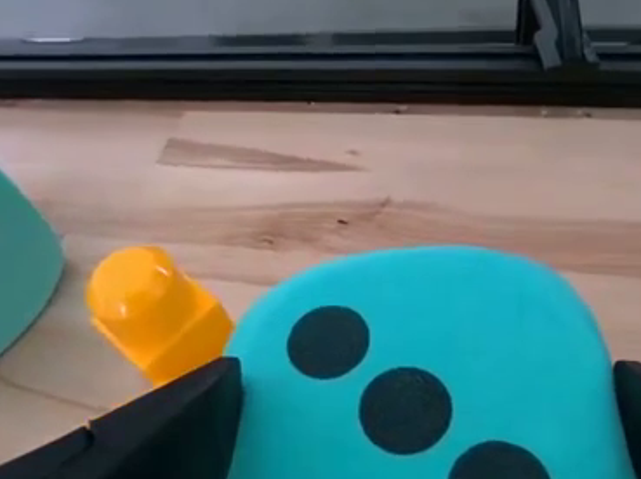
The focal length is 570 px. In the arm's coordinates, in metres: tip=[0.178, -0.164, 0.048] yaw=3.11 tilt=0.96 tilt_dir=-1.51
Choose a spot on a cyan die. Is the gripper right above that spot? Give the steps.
Cyan die: at (419, 413)
Spot straight below the gripper: (429, 382)
Error right in the image: about -0.002 m
Error up in the image: about -0.010 m
Image right, in the arm's axes = (cos(yaw), sin(yaw)) = (cos(3.11), sin(3.11)) = (-1.000, 0.032)
Image up, in the arm's axes = (-sin(yaw), cos(yaw)) = (-0.032, -1.000)
Move = error right * image right + error up * image up = -0.002 * (-1.000, 0.032) + (-0.010) * (-0.032, -1.000) = (0.002, 0.010) m
New position = tip + move = (0.178, -0.164) + (0.002, 0.010) = (0.180, -0.154) m
Distance to move = sqrt(0.002^2 + 0.010^2) = 0.010 m
Lined up (within 0.02 m)? 0.010 < 0.02, so yes
